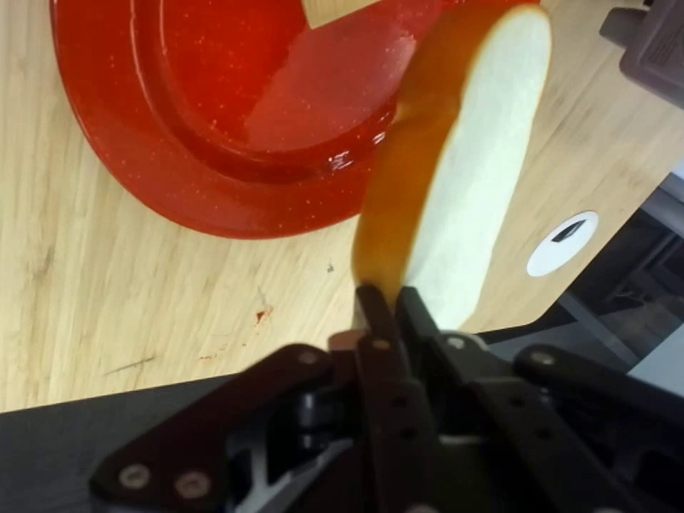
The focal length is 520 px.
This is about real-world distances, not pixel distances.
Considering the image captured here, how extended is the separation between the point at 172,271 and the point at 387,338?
24.5 cm

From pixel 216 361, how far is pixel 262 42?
28.1 centimetres

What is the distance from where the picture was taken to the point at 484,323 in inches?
26.78

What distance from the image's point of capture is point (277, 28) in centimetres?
25.5

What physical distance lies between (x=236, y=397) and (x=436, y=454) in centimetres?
4.1

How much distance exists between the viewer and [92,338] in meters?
0.35

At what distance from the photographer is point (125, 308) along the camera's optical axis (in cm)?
34.4

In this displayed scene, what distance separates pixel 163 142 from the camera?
0.845 ft

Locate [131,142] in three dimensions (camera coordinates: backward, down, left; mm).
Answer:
(-246, -55, 102)

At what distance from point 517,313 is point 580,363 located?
0.61 metres

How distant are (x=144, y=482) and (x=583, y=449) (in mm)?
70

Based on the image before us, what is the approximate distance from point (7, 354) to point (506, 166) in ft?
1.04

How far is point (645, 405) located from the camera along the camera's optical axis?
0.11 metres

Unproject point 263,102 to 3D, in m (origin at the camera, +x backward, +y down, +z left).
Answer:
(-0.281, -0.084, 0.043)

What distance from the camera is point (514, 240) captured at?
1.821 feet

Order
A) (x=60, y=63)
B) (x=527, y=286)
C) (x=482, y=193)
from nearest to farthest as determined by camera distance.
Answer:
(x=482, y=193)
(x=60, y=63)
(x=527, y=286)

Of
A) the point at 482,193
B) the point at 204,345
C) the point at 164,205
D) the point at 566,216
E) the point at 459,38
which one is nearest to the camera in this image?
the point at 459,38

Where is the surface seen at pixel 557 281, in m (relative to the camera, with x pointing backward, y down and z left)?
(-0.687, 0.032, -0.271)

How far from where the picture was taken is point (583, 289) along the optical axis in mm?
3163

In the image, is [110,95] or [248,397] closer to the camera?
[248,397]

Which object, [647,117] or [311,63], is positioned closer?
[311,63]

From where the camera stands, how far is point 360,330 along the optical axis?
152 mm

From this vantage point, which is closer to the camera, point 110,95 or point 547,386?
point 547,386
